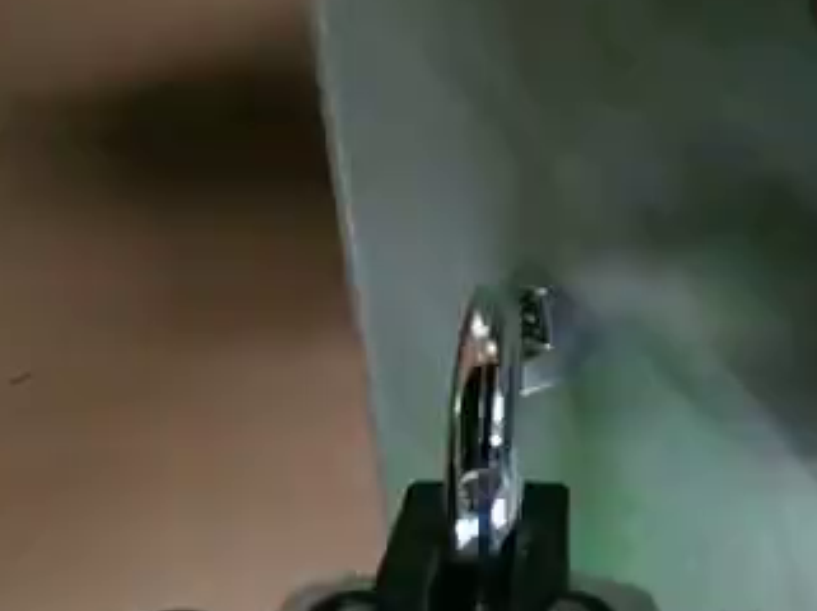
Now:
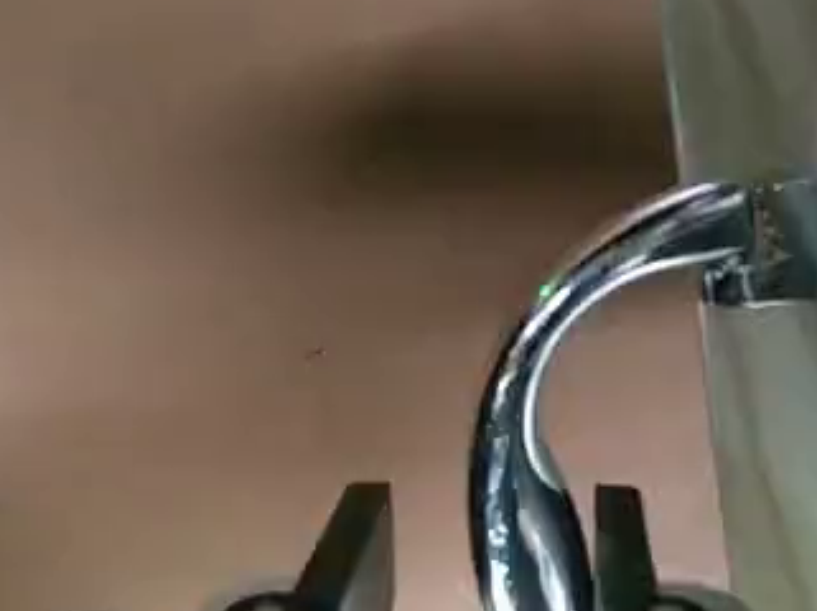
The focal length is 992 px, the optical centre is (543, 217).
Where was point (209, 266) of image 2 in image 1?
out of view
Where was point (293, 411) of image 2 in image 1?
[5, 432]
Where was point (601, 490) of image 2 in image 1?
on the gripper
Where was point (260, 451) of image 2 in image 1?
out of view
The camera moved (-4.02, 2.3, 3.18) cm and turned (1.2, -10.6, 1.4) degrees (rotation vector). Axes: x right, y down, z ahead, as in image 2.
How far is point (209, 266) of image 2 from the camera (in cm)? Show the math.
Same point in image 1: out of view, so can't triangulate
Depth by eye ≈ 39.9 cm
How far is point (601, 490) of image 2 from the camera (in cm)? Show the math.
Same point in image 1: it moves with the camera, so can't triangulate
Depth by eye ≈ 15.5 cm
